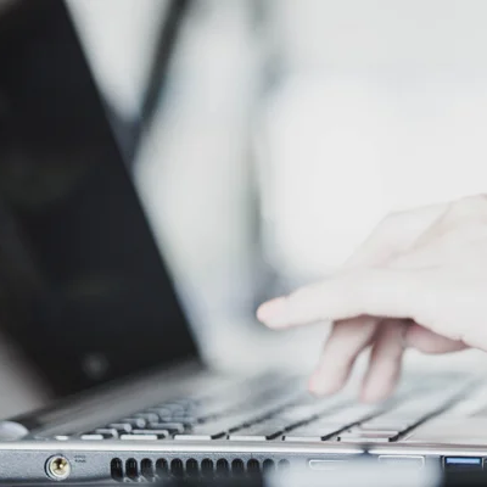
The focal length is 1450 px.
> Distance of the laptop keyboard near [286, 415] relative to the laptop vent near [189, 468]?
[A] 10.0 cm
[B] 16.1 cm
[A]
> Which is nearer to the camera, would you say: the laptop keyboard or the laptop vent?
[A] the laptop vent
[B] the laptop keyboard
[A]
> Need to know how long the laptop vent is before moving on.
[A] 3.3 cm
[B] 5.8 cm
[B]
